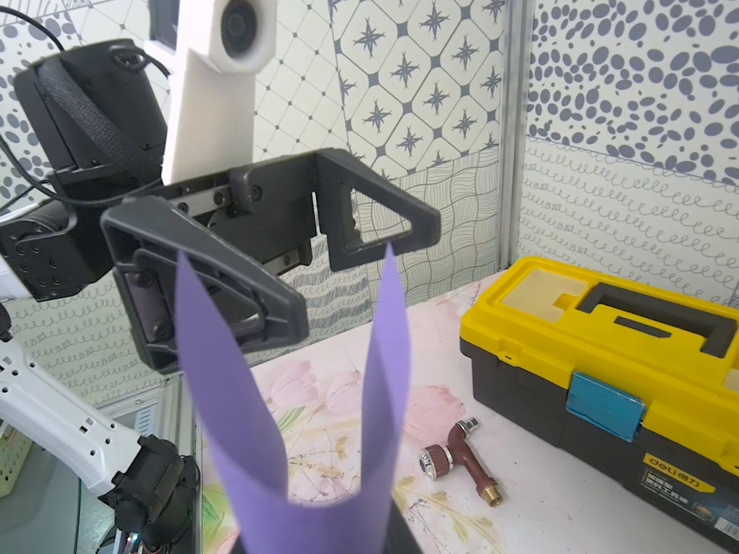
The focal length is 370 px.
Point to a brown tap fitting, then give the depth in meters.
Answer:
(459, 460), 0.527 meters

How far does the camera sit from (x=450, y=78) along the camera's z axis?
0.72 meters

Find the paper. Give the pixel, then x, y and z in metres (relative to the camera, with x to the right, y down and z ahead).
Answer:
(310, 514), at (-0.008, 0.028, 0.046)

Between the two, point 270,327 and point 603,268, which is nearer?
point 270,327

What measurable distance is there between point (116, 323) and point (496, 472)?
68.4 cm

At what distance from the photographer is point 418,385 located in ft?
2.17

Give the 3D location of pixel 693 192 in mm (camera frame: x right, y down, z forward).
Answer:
(417, -101, 557)

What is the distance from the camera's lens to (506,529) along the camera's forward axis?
1.539ft

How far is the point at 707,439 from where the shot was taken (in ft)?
1.25

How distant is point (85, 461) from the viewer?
38.2cm

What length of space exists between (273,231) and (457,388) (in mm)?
526

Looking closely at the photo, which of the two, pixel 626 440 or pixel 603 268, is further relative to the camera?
pixel 603 268

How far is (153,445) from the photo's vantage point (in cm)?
44.8

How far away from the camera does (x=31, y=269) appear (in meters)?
0.23

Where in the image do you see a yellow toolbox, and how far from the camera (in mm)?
(656, 381), 403 mm

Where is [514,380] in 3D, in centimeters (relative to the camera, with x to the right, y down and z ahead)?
(18.8, 13.0, 52.4)

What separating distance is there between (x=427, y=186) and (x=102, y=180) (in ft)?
2.13

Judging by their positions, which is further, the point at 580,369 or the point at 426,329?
the point at 426,329

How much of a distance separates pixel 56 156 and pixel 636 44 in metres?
0.69

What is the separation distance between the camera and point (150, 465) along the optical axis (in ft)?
1.43
